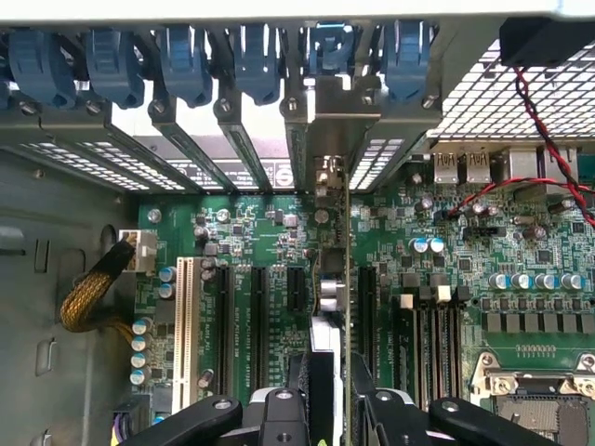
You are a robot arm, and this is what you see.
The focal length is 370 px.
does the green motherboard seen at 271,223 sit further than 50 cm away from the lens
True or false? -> false
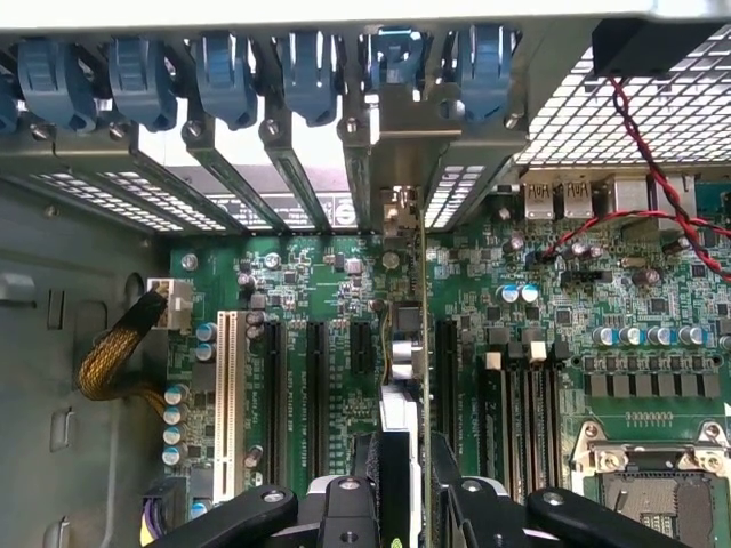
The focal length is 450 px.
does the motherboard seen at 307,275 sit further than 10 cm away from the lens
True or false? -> true
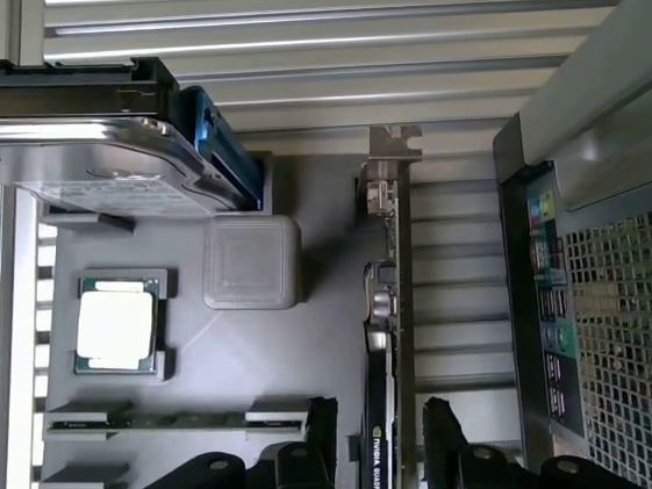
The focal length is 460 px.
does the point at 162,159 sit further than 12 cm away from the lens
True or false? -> true
